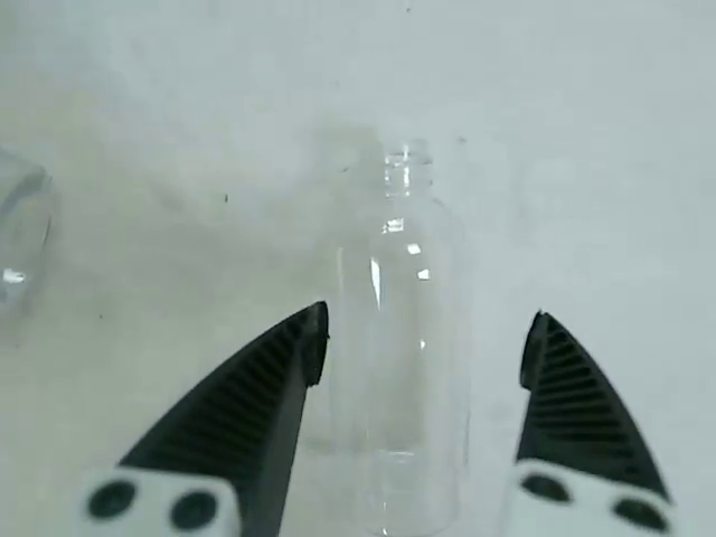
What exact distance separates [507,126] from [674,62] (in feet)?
0.20

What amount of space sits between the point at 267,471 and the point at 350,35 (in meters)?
0.13

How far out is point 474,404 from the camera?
18.1 cm

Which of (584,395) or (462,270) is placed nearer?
(584,395)

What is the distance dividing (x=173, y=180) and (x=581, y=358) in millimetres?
125

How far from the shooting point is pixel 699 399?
7.50 inches

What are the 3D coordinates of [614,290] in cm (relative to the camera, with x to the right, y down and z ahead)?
(8.7, 0.8, 17.9)

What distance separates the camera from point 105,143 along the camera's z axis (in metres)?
0.15

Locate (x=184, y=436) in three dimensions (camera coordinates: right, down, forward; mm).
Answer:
(-32, 29, 88)

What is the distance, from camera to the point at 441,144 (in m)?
0.16

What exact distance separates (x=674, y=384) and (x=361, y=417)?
117 millimetres

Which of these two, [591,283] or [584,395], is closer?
[584,395]

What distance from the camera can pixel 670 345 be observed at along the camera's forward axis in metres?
0.18

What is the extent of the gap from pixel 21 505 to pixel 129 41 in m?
0.16

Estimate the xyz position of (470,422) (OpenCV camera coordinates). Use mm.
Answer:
(37, 55, 182)

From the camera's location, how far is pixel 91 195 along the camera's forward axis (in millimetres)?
154

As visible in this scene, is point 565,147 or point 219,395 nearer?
point 219,395

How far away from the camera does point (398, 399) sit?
17.7 cm

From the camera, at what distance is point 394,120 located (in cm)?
16.0

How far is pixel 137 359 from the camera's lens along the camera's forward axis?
0.540 feet
